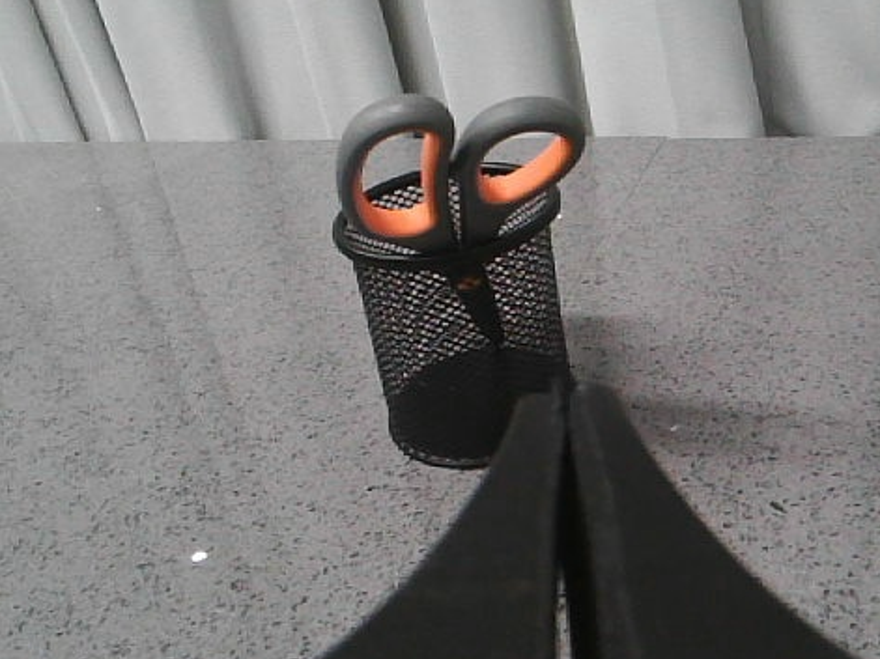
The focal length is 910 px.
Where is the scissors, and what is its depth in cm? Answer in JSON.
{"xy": [488, 195], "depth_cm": 31.0}
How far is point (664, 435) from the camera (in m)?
0.365
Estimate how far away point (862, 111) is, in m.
0.669
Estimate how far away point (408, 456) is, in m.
0.372
